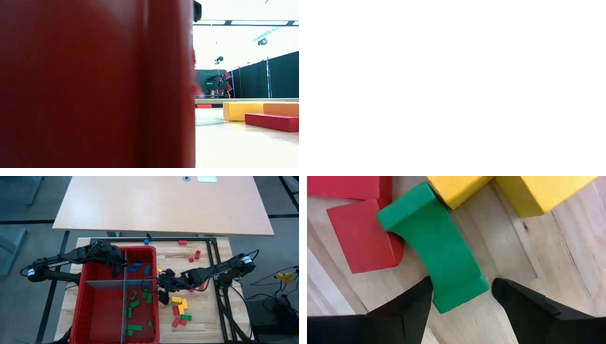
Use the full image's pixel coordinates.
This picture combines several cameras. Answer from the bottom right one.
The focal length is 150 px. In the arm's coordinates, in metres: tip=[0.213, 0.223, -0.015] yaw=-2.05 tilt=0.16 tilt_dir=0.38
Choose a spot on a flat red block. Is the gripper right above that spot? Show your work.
Flat red block: at (365, 236)
Where the gripper would land: (469, 285)
Gap right in the picture ≈ -0.059 m
Gap up in the picture ≈ 0.036 m
Picture right, in the arm's axes = (cos(yaw), sin(yaw)) = (cos(-2.05), sin(-2.05)) = (-0.461, -0.887)
Picture up, in the arm's axes = (-sin(yaw), cos(yaw)) = (0.887, -0.461)
Move = gap right × picture right + gap up × picture up = -0.059 × (-0.461, -0.887) + 0.036 × (0.887, -0.461) = (0.059, 0.036) m
Target = tip + move = (0.213, 0.223) + (0.059, 0.036) = (0.272, 0.259) m
Length of the move = √(0.059² + 0.036²) = 0.069 m
Lined up (within 0.02 m)? 0.069 ≥ 0.02, so no
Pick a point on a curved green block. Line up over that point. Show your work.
Curved green block: at (435, 246)
Where the gripper would land: (469, 285)
Gap right in the picture ≈ -0.019 m
Gap up in the picture ≈ 0.031 m
Picture right, in the arm's axes = (cos(yaw), sin(yaw)) = (cos(-2.05), sin(-2.05)) = (-0.461, -0.887)
Picture up, in the arm's axes = (-sin(yaw), cos(yaw)) = (0.887, -0.461)
Move = gap right × picture right + gap up × picture up = -0.019 × (-0.461, -0.887) + 0.031 × (0.887, -0.461) = (0.036, 0.003) m
Target = tip + move = (0.213, 0.223) + (0.036, 0.003) = (0.249, 0.226) m
Length of the move = √(0.036² + 0.003²) = 0.036 m
Lined up to begin with (within 0.02 m)? 0.036 ≥ 0.02, so no
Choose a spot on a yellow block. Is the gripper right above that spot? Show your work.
Yellow block: at (456, 187)
Where the gripper would land: (469, 285)
Gap right in the picture ≈ -0.006 m
Gap up in the picture ≈ 0.058 m
Picture right, in the arm's axes = (cos(yaw), sin(yaw)) = (cos(-2.05), sin(-2.05)) = (-0.461, -0.887)
Picture up, in the arm's axes = (-sin(yaw), cos(yaw)) = (0.887, -0.461)
Move = gap right × picture right + gap up × picture up = -0.006 × (-0.461, -0.887) + 0.058 × (0.887, -0.461) = (0.054, -0.021) m
Target = tip + move = (0.213, 0.223) + (0.054, -0.021) = (0.267, 0.202) m
Length of the move = √(0.054² + (-0.021)²) = 0.058 m
Lined up (within 0.02 m)? 0.058 ≥ 0.02, so no
